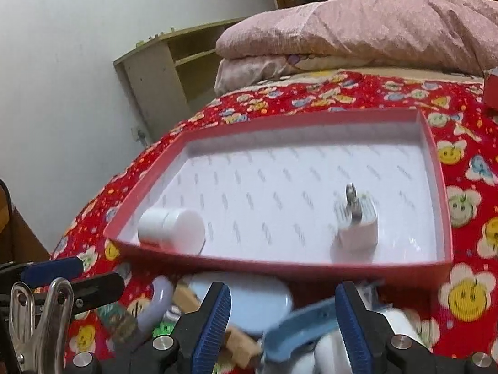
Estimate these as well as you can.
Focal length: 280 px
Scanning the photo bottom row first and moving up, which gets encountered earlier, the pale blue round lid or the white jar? The pale blue round lid
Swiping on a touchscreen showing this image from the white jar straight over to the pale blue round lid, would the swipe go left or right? Right
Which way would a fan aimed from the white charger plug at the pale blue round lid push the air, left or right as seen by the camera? Left
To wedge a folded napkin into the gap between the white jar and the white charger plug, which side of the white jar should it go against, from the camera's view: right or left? Right
